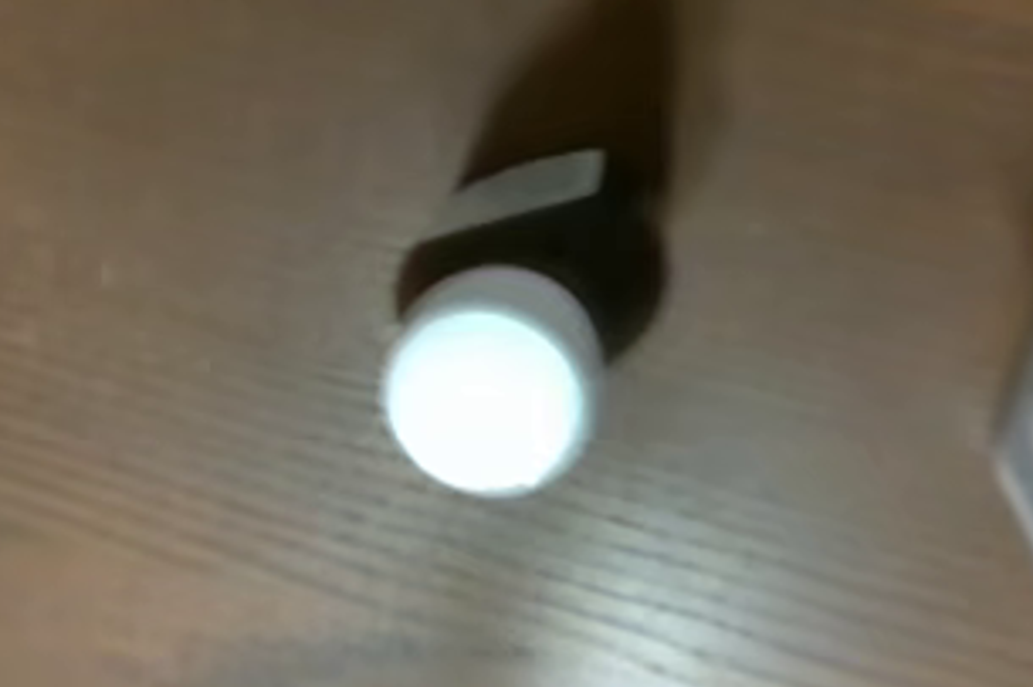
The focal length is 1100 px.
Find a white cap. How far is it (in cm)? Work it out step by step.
Location: (492, 367)
Edges: (469, 492), (514, 270)
Apparent size = √((514 − 469)² + (492 − 270)²) = 227 px
True size ≈ 3.3 cm
Distance from the camera = focal length × true size / apparent size = 1100 × 3.3 / 227 = 16.0 cm
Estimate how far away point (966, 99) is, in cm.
23.9
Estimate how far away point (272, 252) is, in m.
0.268
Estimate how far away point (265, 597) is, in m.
0.305
